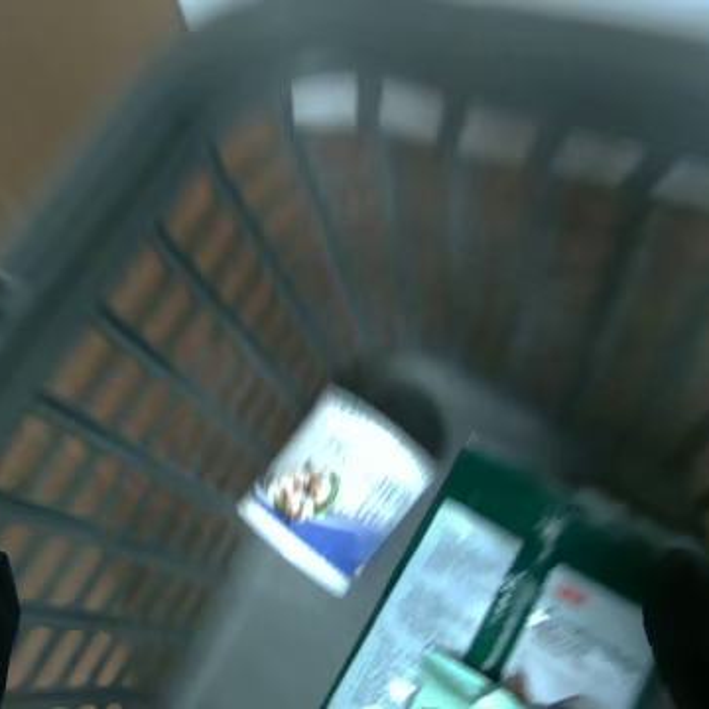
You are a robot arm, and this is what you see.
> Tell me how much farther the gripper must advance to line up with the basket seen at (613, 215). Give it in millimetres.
156
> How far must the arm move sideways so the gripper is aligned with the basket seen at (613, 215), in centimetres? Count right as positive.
+10.0
